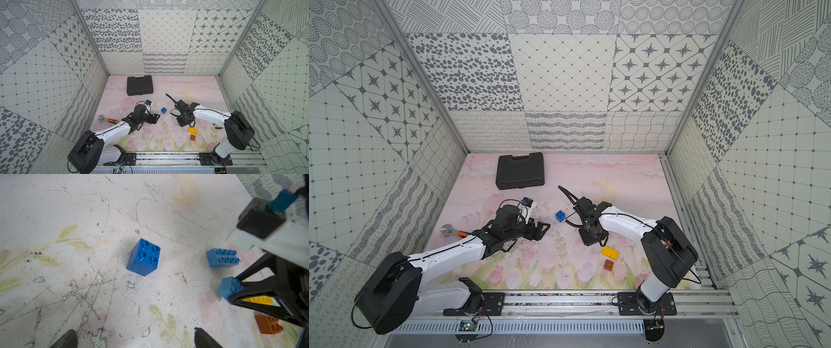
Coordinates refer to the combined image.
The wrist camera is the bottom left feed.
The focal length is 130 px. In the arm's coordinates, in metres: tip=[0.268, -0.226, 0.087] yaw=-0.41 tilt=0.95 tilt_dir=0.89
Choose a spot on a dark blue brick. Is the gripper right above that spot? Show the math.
Dark blue brick: at (142, 257)
Going straight down, the gripper lands at: (114, 332)
Error right in the image ≈ 0.020 m
Error up in the image ≈ 0.079 m
Image right, in the arm's axes = (cos(yaw), sin(yaw)) = (cos(-0.41), sin(-0.41)) = (0.917, -0.399)
Image up, in the arm's axes = (-sin(yaw), cos(yaw)) = (0.399, 0.917)
Move = error right · image right + error up · image up = 0.020 · (0.917, -0.399) + 0.079 · (0.399, 0.917) = (0.050, 0.064) m
New position = tip + move = (0.268, -0.226) + (0.050, 0.064) = (0.318, -0.162) m
Distance to move = √(0.050² + 0.064²) = 0.081 m
Lined up (within 0.02 m)? 0.081 ≥ 0.02, so no
